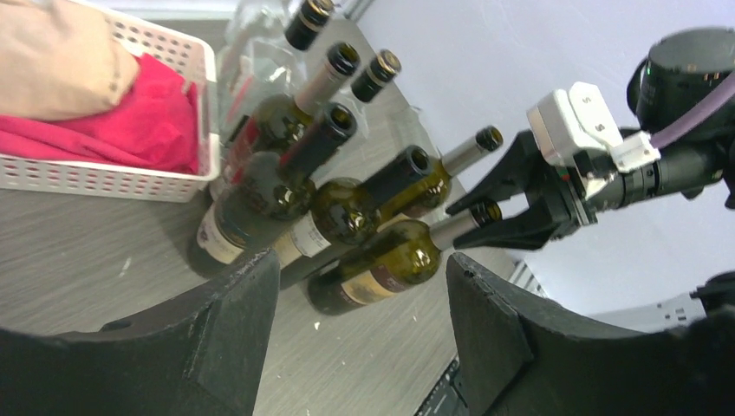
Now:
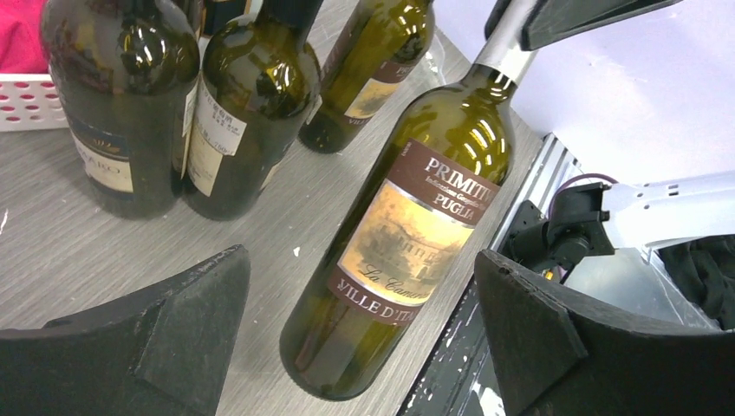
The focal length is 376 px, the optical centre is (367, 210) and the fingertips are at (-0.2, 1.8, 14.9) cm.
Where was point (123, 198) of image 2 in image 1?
[217, 266]
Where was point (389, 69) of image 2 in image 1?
[416, 211]
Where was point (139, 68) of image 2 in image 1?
[284, 205]
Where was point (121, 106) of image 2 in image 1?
[261, 221]
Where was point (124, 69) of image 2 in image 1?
[275, 203]
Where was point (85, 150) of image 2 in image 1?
[217, 235]
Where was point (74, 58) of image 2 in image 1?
[250, 191]
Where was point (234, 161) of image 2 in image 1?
[307, 259]
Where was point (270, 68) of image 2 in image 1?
[353, 213]
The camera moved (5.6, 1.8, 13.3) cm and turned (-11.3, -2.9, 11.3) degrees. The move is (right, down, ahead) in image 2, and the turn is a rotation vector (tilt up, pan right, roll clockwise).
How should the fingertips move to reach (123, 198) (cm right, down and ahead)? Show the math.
In image 1: (217, 266)
Lens distortion: small
With the camera's turn undone = (217, 266) rotated by (11.3, 2.9, -11.3) degrees = (247, 217)
Shift in x = 247 - 123 = 124 px
Pixels from centre = 247 - 367 = -120 px
Depth = (focal length × move right - pixels from centre × move ahead) / shift = (376 × 5.6 - (-120) × 13.3) / 124 = (2105.6 - (-1596)) / 124 = 3701.6 / 124 = 29.9 cm
Right of the camera ≈ -19.6 cm
Down from the camera ≈ -1.0 cm
From the fingertips = (right, down, depth) - fingertips = (-19.6, -1.0, 29.9) - (-0.2, 1.8, 14.9) = (-19.4, -2.8, 15.0) cm
Would the fingertips close on that exact spot? no
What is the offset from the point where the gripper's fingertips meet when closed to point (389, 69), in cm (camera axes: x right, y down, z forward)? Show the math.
In image 1: (416, 211)
Lens distortion: small
With the camera's turn undone = (416, 211) rotated by (11.3, 2.9, -11.3) degrees = (428, 124)
Shift in y = 124 - 69 = 55 px
Pixels from centre = 124 - 210 = -86 px
Depth = (focal length × move down - pixels from centre × move ahead) / shift = (376 × 1.8 - (-86) × 13.3) / 55 = (676.8 - (-1143.8)) / 55 = 1820.6 / 55 = 33.1 cm
Right of the camera = (x - centre x) × depth / focal length = (389 - 367) × 33.1 / 376 = 1.9 cm
Down from the camera = (y - centre y) × depth / focal length = (69 - 210) × 33.1 / 376 = -12.4 cm
From the fingertips = (right, down, depth) - fingertips = (1.9, -12.4, 33.1) - (-0.2, 1.8, 14.9) = (2.1, -14.2, 18.2) cm
Would the fingertips close on that exact spot? no
